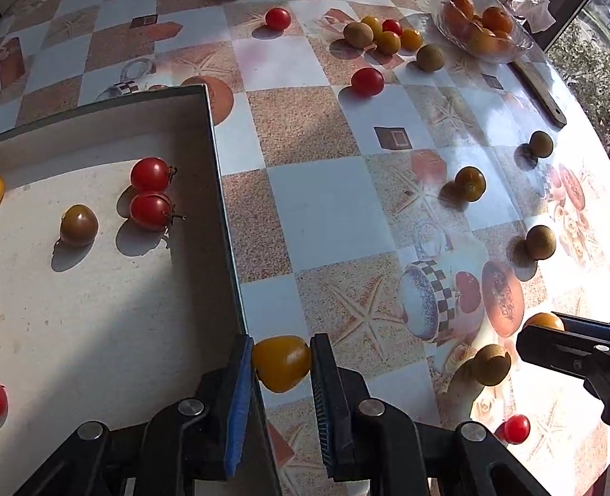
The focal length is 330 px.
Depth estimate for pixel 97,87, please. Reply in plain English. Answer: Measured from the camera, pixel 97,87 is 7.8 inches away.
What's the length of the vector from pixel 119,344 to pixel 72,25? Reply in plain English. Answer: A string stretched from pixel 119,344 to pixel 72,25 would measure 12.7 inches.
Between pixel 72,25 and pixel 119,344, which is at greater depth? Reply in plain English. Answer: For pixel 72,25 versus pixel 119,344, the deeper object is pixel 72,25.
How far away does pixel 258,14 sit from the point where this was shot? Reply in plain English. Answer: The estimated depth of pixel 258,14 from the camera is 9.8 inches.
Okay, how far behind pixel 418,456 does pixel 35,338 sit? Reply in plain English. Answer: Taking pixel 418,456 as the reference, pixel 35,338 is farther away by 3.0 inches.
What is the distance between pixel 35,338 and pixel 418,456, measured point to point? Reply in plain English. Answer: Measured in 3D, the distance from pixel 35,338 to pixel 418,456 is 7.5 inches.
